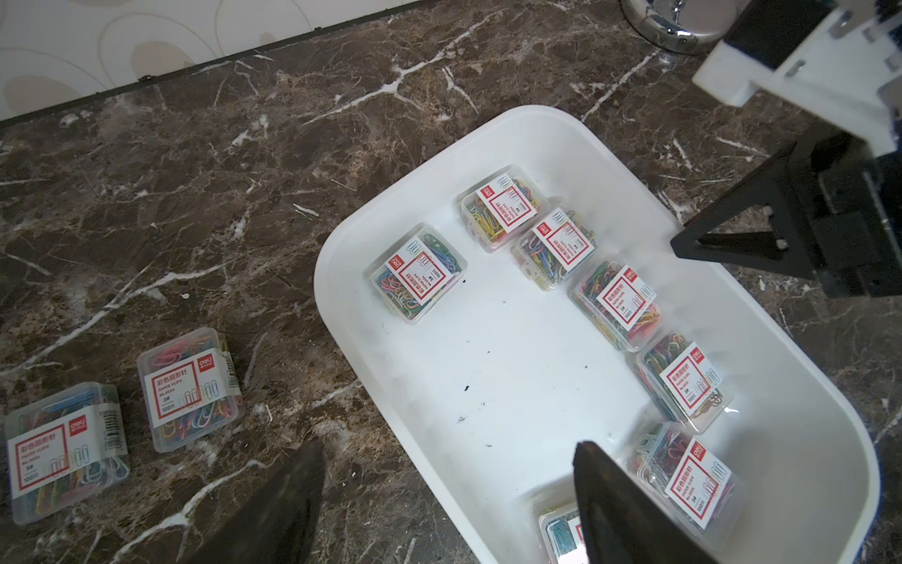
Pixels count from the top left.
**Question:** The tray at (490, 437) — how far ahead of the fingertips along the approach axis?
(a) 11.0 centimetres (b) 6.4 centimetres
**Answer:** (a) 11.0 centimetres

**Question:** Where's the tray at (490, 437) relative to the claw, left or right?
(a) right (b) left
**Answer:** (a) right

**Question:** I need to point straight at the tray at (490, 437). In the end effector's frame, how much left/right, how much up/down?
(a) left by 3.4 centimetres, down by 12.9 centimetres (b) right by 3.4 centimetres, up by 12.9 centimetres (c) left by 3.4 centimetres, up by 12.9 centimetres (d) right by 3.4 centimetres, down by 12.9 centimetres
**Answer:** (d) right by 3.4 centimetres, down by 12.9 centimetres

